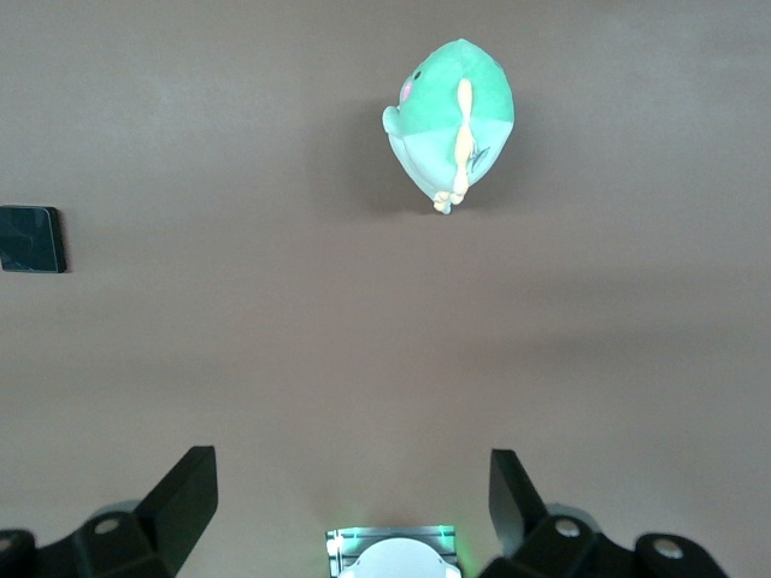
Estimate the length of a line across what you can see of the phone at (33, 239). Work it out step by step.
Actual size ~ 8.5 cm
Edge pixels: (33, 206), (33, 272)
Size in the image = 272 - 206 = 66 px
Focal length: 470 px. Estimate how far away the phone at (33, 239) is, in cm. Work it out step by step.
Distance from the camera = focal length * actual size / size in the image = 470 * 8.5 / 66 = 60.5 cm
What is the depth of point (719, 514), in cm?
69.6
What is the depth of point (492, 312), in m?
0.619
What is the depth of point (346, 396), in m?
0.651
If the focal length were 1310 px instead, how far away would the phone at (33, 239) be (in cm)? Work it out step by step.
Distance from the camera = focal length * actual size / size in the image = 1310 * 8.5 / 66 = 168.7 cm
